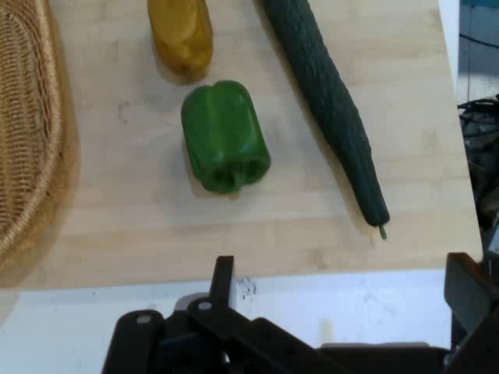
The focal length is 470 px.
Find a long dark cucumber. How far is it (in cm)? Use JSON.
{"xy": [330, 100], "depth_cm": 39.3}
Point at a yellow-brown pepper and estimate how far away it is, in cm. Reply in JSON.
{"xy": [181, 35], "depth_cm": 40.3}
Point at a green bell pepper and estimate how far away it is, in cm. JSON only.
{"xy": [224, 138], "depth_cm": 36.1}
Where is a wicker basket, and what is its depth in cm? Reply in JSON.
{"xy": [27, 132], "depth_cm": 43.1}
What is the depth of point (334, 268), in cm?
39.6
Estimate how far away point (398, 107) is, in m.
0.42
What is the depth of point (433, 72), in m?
0.43
